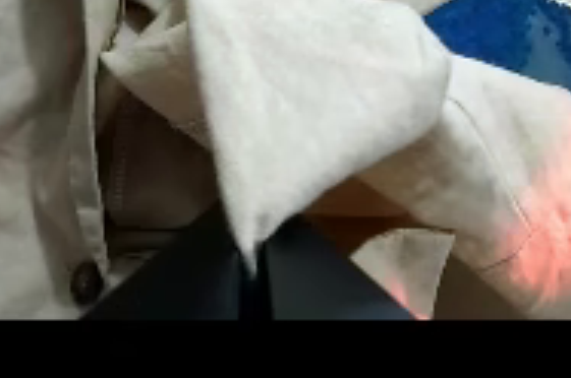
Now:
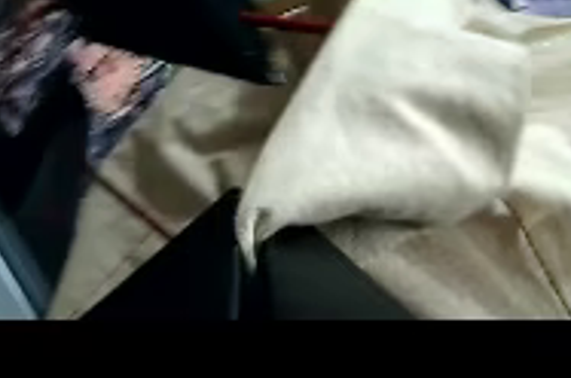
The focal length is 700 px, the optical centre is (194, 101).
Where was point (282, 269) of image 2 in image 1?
on the gripper
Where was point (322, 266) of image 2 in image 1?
on the gripper
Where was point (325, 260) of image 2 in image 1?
on the gripper
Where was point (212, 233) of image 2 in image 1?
on the gripper
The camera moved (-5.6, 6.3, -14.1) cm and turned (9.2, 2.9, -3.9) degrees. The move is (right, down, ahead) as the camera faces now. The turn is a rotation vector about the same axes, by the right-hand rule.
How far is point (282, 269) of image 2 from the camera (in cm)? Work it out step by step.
Same point in image 1: it moves with the camera, so can't triangulate
Estimated depth ≈ 12.0 cm
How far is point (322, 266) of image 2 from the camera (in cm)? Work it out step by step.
Same point in image 1: it moves with the camera, so can't triangulate
Estimated depth ≈ 12.1 cm
